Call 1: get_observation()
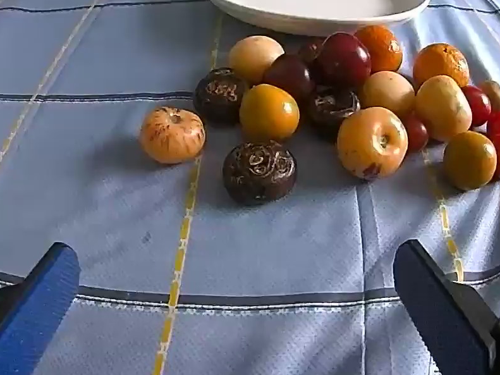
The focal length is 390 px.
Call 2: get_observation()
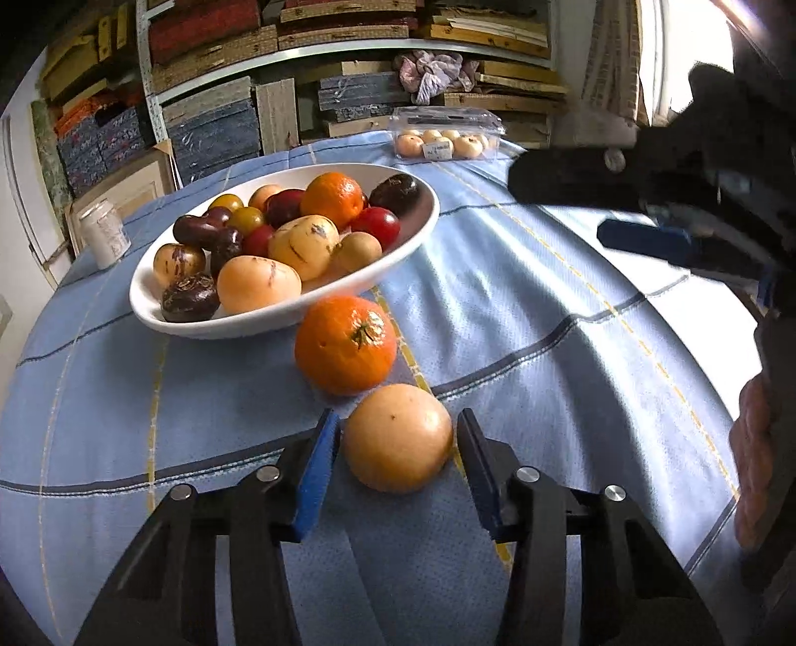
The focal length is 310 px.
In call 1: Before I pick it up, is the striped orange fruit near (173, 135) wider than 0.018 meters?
yes
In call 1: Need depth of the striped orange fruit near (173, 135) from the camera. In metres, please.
I'd estimate 0.232 meters.
